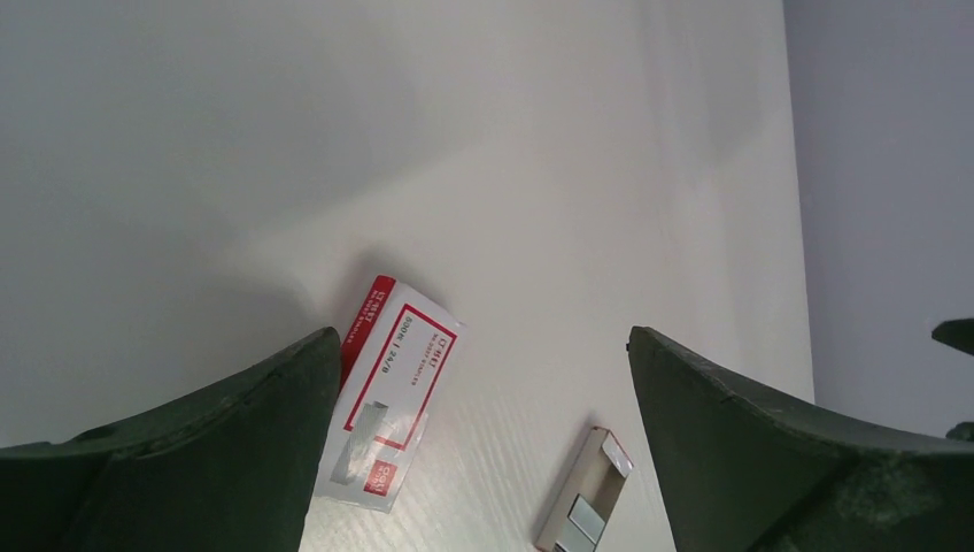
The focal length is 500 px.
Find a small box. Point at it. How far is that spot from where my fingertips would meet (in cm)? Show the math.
Where the fingertips would meet: at (484, 338), depth ≈ 14.9 cm
Small box: at (403, 334), depth ≈ 16.1 cm
Ahead = object depth - fingertip depth = 16.1 - 14.9 = 1.2 cm
Right of the fingertips ≈ -2.6 cm
Down from the fingertips ≈ 0.0 cm
Total distance = sqrt(ahead^2 + right^2 + down^2) = sqrt(1.2^2 + (-2.6)^2 + 0.0^2) = 2.9 cm
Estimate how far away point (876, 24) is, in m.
0.459
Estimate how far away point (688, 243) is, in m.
0.333
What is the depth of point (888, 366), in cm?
59.0
